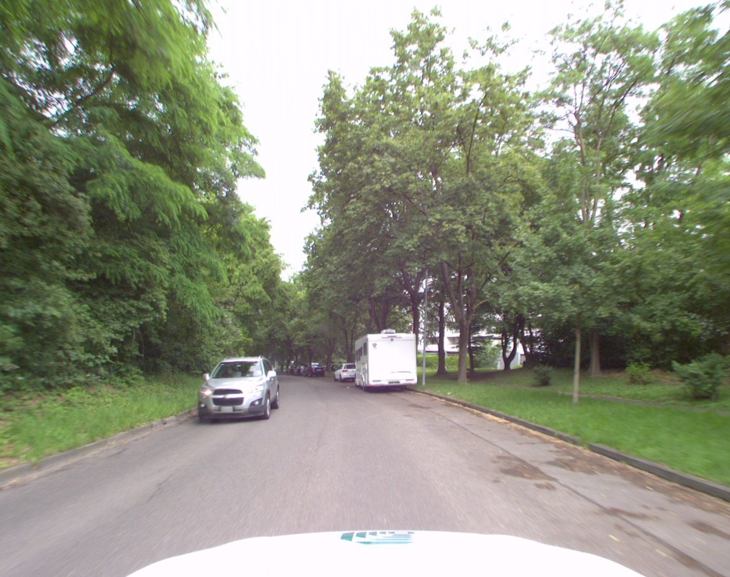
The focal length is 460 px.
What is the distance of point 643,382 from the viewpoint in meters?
18.9

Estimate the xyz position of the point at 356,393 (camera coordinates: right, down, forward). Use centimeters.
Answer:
(-39, 492, 2097)

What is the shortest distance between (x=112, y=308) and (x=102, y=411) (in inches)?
150

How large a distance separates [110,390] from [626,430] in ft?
42.7

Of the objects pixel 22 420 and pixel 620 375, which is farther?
pixel 620 375

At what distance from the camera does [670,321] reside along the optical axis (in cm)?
1894

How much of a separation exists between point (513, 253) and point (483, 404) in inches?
176

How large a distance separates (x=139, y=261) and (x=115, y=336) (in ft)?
7.75

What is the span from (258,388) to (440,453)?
21.6ft

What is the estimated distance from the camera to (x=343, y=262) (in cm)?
2154

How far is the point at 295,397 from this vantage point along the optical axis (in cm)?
1907

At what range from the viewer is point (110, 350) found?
1199cm

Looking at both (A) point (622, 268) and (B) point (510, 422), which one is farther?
(A) point (622, 268)

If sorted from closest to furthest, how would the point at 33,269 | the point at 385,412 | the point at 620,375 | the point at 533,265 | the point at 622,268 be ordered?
the point at 33,269 → the point at 622,268 → the point at 385,412 → the point at 533,265 → the point at 620,375

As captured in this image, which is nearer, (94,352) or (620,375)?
(94,352)

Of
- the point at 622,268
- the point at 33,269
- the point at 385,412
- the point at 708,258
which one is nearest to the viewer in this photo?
the point at 708,258

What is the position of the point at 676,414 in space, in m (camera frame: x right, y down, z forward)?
(6.36, 2.55, 8.95)

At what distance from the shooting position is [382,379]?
20.9 metres

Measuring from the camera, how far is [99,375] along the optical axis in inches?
483

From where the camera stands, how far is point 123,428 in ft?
30.6

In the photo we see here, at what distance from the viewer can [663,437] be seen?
6885mm

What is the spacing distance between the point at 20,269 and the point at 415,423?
8988 millimetres

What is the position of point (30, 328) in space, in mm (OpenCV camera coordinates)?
(-7266, 895, 10011)
